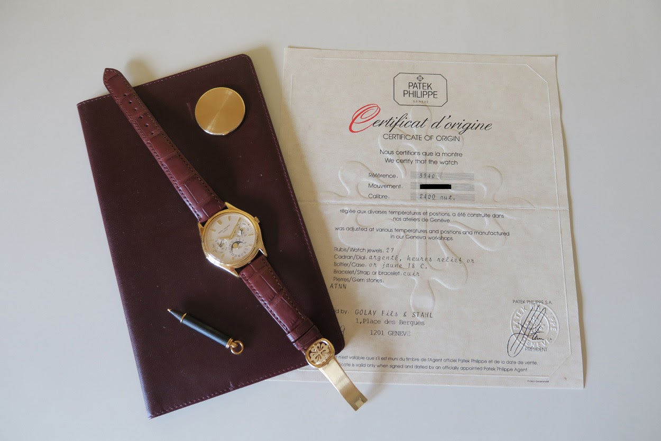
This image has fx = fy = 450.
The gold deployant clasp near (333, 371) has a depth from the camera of 23.5 cm.
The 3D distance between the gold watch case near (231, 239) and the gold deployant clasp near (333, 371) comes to 8.8 cm.
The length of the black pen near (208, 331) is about 4.5 cm.
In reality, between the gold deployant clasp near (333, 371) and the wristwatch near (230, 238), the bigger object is the wristwatch.
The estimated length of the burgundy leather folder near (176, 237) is 18.2 cm.
